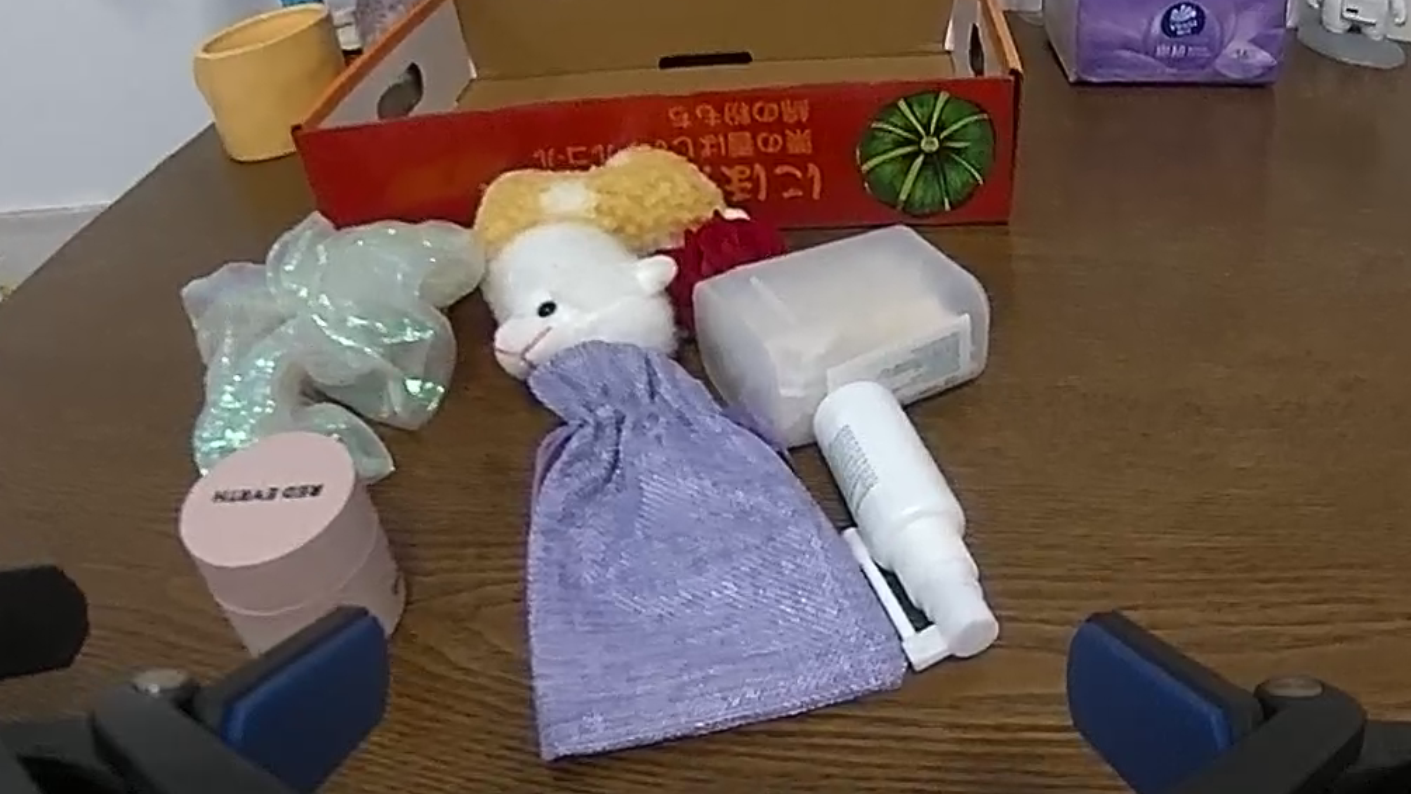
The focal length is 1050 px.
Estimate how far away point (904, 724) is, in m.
0.258
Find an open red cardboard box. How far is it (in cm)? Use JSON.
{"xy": [661, 146], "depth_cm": 44.5}
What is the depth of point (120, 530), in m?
0.346
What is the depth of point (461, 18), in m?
0.646
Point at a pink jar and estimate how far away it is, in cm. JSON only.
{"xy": [289, 540], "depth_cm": 26.0}
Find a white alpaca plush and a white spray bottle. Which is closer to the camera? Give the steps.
White alpaca plush: pixel (577, 301), depth ≈ 35.1 cm
White spray bottle: pixel (900, 498), depth ≈ 28.7 cm
Comparison: 28.7 < 35.1
Closer to the camera: white spray bottle
